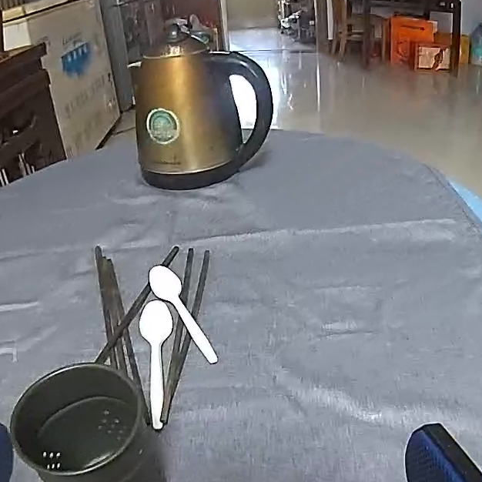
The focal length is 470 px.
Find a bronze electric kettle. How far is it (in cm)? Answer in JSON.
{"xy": [197, 120], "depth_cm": 62.3}
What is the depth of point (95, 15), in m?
2.354
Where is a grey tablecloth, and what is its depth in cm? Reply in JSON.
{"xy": [351, 343], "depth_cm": 40.8}
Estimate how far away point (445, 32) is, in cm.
355.5
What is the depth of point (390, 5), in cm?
349.7
